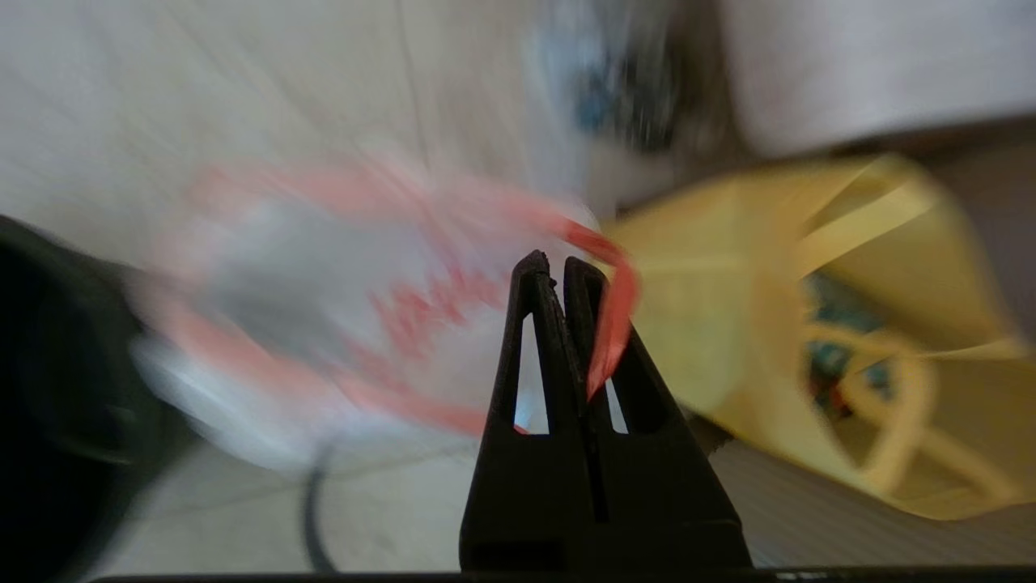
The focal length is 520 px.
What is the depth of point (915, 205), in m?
0.29
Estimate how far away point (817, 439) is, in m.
0.34
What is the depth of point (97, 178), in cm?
50.5
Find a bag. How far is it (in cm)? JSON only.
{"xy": [858, 221], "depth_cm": 31.3}
